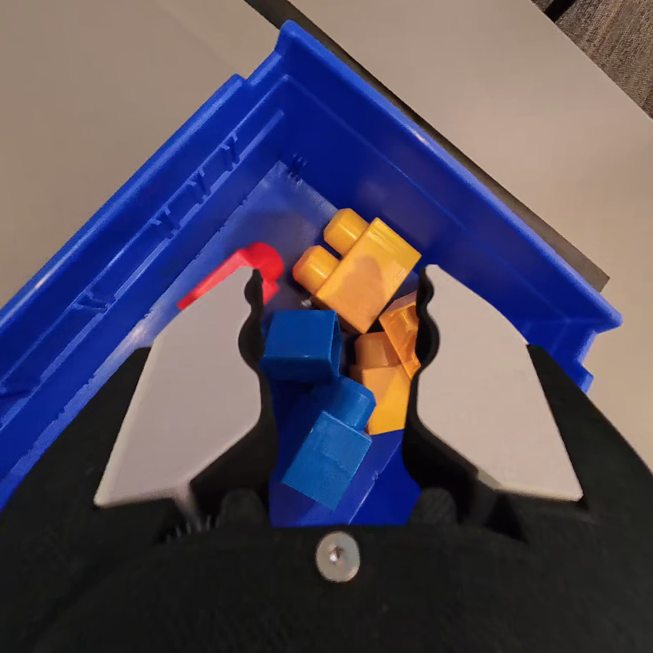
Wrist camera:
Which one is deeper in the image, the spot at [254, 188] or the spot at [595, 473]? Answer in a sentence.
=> The spot at [254, 188] sits farther back.
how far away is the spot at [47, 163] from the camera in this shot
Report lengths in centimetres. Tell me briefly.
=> About 22.4 cm from the camera.
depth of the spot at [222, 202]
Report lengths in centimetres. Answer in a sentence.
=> I'd say 21.5 cm.
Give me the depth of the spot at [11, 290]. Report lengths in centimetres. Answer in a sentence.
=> It's 22.3 cm away.
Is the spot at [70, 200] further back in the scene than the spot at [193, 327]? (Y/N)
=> Y
